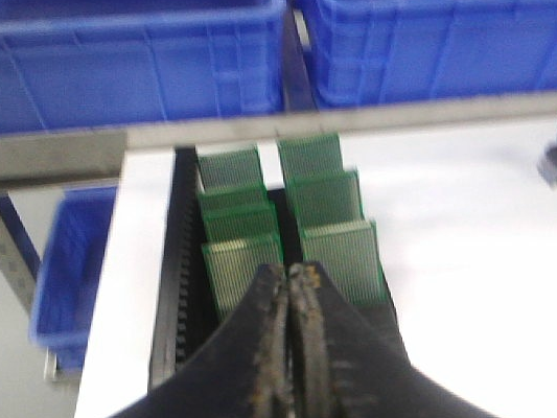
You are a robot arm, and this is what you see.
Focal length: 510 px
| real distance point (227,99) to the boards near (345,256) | 28.0 cm |
